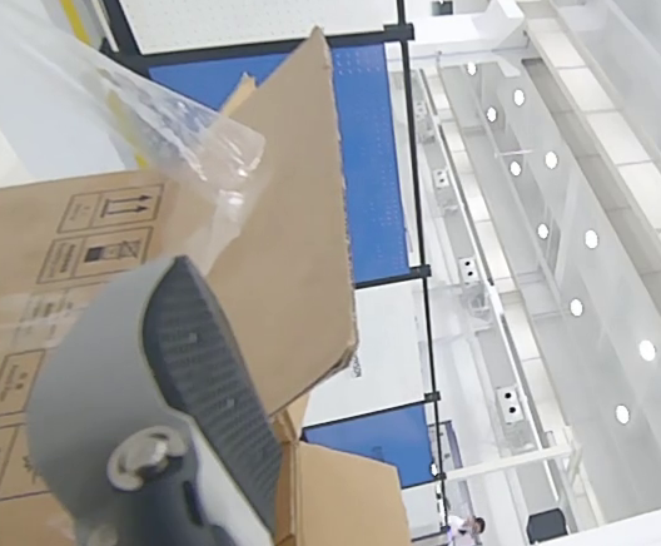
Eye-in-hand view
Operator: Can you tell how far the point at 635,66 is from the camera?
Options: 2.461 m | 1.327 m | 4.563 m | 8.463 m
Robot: 8.463 m
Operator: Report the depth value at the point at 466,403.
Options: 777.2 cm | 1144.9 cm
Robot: 777.2 cm
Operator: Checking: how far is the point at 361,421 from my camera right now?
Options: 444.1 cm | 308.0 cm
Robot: 444.1 cm
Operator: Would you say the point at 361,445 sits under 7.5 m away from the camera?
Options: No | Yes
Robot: Yes
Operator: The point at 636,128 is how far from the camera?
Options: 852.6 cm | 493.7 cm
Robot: 852.6 cm
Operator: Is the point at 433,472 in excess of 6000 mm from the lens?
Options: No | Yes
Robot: No
